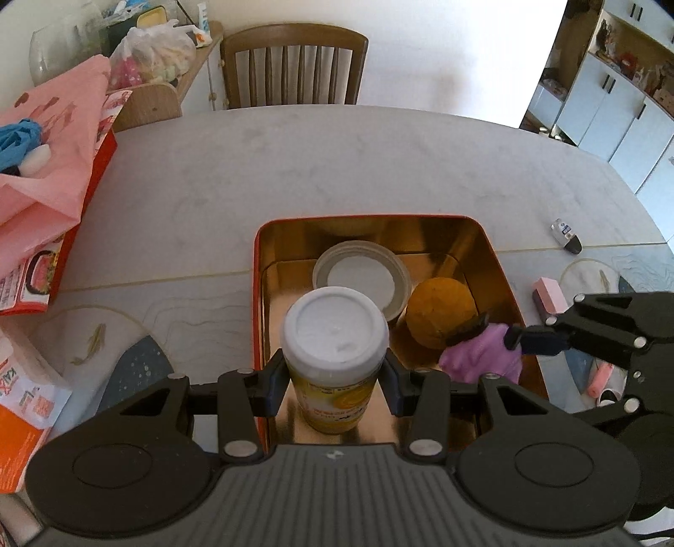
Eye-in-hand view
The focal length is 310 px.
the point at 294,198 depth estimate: 0.33 m
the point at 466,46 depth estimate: 0.86 m
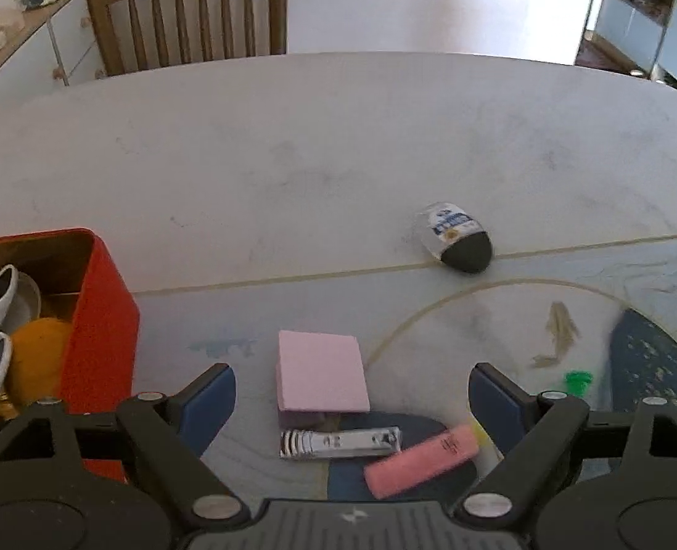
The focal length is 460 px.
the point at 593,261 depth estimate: 0.28 m
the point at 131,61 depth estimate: 0.93 m
